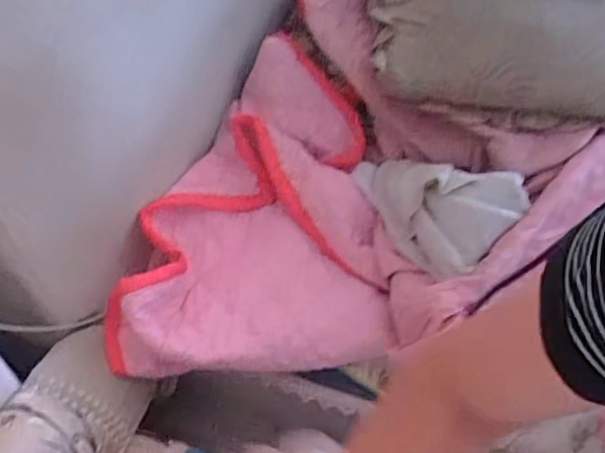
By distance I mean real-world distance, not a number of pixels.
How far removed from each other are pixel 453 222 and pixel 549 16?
0.288m

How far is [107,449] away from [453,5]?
2.351 ft

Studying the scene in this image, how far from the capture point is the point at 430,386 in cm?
38.7

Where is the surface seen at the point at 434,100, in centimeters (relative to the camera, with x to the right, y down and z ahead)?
(17.6, -16.7, 76.7)

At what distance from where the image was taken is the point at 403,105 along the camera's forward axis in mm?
761

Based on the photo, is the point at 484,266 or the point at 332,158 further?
the point at 332,158

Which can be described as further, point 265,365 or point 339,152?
point 339,152

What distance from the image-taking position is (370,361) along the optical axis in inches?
30.01

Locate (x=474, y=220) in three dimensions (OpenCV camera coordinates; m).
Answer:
(0.210, -0.007, 0.699)

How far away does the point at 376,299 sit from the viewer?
30.21 inches

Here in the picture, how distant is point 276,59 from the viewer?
0.855 metres

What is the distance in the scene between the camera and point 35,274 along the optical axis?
725 mm

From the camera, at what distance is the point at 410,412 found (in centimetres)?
38.7

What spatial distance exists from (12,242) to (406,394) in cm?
51.1

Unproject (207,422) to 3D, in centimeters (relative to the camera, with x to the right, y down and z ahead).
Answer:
(-15.5, 31.9, 94.4)

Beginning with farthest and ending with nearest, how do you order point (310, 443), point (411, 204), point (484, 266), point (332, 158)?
point (332, 158), point (411, 204), point (484, 266), point (310, 443)

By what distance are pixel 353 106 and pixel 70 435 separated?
581 millimetres

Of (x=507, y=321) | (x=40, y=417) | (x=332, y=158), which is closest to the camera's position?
(x=507, y=321)

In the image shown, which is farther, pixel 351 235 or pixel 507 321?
pixel 351 235

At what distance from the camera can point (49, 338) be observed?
2.672 feet

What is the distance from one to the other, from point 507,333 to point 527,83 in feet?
1.600

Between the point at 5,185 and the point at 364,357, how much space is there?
1.557ft

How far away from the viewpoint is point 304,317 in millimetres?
753
